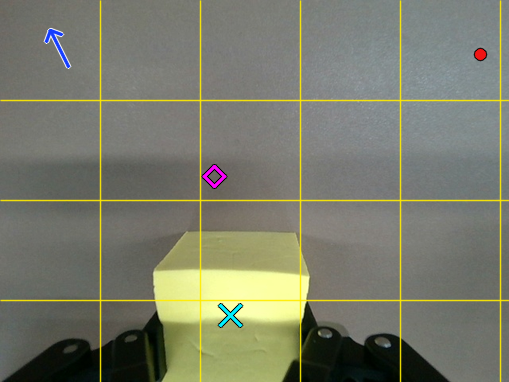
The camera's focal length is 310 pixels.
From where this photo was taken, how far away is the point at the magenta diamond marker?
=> 17.0 cm
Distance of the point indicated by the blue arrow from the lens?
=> 15.8 cm
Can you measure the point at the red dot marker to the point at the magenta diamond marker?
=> 15.4 cm
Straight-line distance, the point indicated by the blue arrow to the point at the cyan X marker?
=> 16.8 cm
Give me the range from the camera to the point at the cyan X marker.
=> 12.1 cm
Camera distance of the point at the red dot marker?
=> 15.9 cm
